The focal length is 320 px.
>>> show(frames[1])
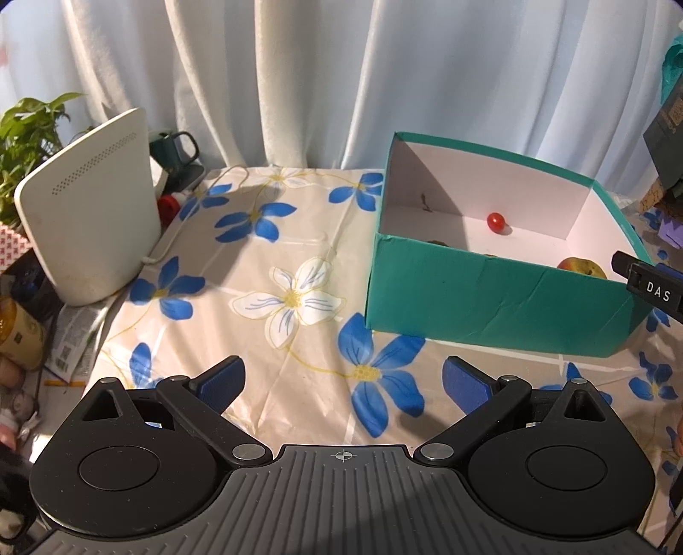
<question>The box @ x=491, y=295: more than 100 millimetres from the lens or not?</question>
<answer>yep</answer>
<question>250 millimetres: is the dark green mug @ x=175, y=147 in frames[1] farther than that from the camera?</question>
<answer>yep</answer>
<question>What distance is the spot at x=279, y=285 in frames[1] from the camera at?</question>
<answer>~322 millimetres</answer>
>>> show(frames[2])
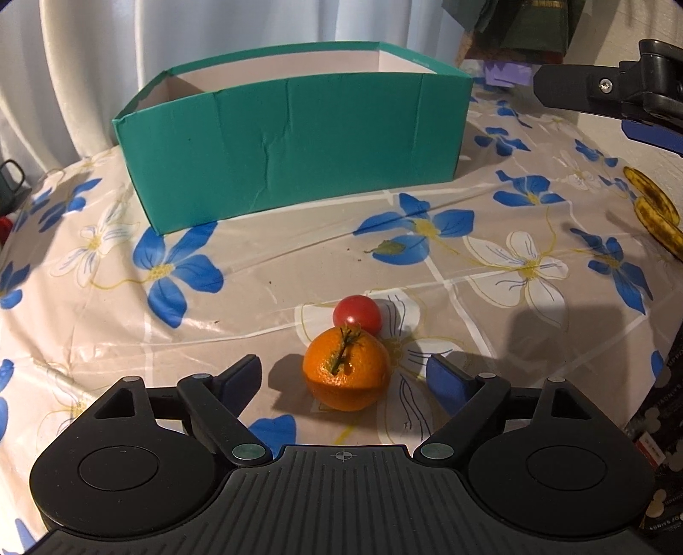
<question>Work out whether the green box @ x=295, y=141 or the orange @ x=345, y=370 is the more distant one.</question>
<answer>the green box</answer>
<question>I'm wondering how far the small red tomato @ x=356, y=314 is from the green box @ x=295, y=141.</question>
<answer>~135 millimetres</answer>
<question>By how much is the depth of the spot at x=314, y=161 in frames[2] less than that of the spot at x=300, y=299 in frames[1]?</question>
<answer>75 millimetres</answer>
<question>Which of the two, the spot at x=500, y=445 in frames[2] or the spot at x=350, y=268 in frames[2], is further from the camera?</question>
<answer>the spot at x=350, y=268 in frames[2]</answer>
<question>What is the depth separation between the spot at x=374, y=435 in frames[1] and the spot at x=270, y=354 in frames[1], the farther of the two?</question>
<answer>~46 millimetres</answer>
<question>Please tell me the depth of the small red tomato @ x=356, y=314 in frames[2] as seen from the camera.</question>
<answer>~169 millimetres</answer>
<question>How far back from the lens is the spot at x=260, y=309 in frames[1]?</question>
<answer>~301 millimetres</answer>
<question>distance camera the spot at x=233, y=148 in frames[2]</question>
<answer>~204 millimetres</answer>
